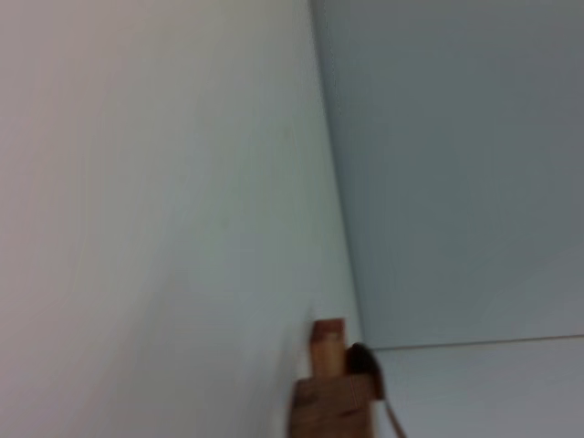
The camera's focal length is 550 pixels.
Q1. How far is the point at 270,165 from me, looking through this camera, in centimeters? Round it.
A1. 22 cm

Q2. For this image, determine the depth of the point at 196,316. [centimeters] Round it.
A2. 12 cm

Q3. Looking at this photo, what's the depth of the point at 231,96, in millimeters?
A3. 173 mm

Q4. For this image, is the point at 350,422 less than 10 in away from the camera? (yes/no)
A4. Yes

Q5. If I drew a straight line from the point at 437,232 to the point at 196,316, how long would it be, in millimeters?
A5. 470 mm

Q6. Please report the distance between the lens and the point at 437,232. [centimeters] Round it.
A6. 56 cm

